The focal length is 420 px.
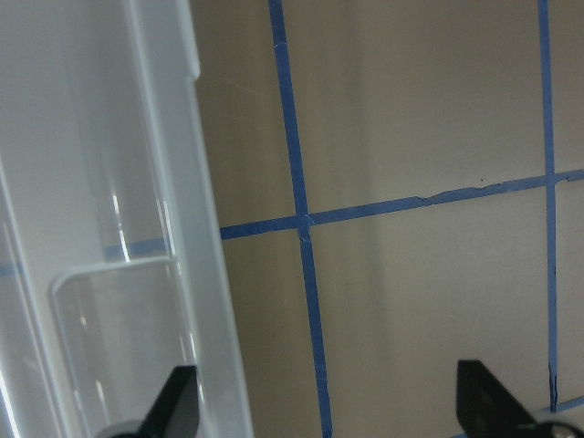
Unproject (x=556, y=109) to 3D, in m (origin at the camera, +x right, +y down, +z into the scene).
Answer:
(0.234, -0.098, 0.377)

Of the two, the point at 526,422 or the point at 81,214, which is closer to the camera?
the point at 526,422

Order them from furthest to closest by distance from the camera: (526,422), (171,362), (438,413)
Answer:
(438,413)
(171,362)
(526,422)

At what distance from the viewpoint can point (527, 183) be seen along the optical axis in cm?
38.2

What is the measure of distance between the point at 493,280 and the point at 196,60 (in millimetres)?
316

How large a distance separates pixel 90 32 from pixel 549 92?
37.3 centimetres

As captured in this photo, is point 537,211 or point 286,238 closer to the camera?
point 286,238

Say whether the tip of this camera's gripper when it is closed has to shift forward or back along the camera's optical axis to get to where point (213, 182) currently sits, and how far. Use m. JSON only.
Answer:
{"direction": "forward", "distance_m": 0.160}

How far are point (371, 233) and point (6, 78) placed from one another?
0.940 ft

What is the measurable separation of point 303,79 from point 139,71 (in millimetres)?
118

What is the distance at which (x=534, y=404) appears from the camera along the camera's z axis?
424 millimetres

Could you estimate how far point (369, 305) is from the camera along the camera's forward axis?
1.199 ft

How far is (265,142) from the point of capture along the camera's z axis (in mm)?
324

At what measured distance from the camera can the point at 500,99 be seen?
36.2cm

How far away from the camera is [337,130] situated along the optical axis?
13.19 inches

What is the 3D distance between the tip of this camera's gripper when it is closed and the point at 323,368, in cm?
21.8

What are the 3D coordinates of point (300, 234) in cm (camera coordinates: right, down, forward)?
(0.5, 1.3, 34.2)

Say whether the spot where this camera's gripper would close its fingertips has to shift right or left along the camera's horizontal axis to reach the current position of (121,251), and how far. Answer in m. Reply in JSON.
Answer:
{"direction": "left", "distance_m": 0.139}

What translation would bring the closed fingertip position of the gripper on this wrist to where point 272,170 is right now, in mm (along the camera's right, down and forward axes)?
(-28, -95, 169)

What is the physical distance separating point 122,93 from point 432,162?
0.813 ft

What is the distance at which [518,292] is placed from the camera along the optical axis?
0.398 m

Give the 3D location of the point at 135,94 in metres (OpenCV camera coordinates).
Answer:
(-0.111, -0.088, 0.299)

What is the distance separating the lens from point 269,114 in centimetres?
32.1

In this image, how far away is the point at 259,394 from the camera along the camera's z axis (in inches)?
14.03

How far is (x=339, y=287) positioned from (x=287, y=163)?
0.371 ft

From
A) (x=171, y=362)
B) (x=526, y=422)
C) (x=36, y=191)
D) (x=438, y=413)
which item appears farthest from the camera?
(x=438, y=413)

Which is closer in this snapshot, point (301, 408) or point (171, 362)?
point (171, 362)
